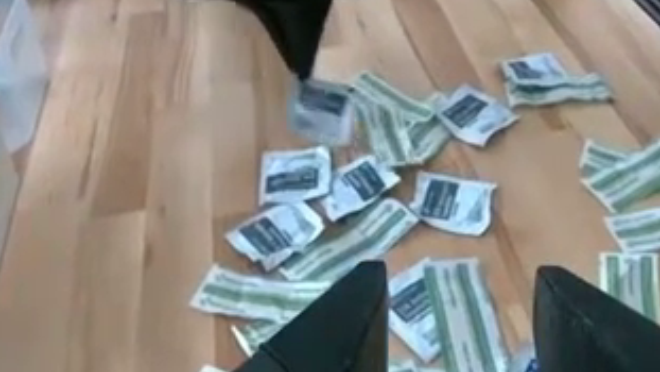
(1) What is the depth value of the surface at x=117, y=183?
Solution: 509 mm
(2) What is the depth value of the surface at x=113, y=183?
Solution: 509 mm
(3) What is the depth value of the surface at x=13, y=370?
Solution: 397 mm
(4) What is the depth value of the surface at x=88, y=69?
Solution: 629 mm
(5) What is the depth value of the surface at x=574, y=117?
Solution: 507 mm
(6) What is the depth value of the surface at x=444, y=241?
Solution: 430 mm
